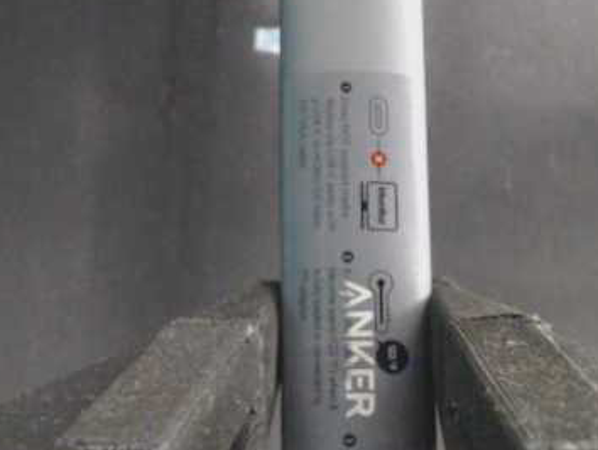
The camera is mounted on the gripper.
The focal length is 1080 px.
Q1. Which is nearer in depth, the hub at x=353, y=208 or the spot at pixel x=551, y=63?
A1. the hub at x=353, y=208

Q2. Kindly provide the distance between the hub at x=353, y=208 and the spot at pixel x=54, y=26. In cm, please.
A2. ~12.0 cm

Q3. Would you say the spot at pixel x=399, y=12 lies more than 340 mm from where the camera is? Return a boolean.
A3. false

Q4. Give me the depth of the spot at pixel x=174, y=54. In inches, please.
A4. ~9.8 in

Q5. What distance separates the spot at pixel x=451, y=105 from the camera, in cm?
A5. ~25.1 cm

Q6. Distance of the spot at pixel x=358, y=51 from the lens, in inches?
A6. ~6.2 in

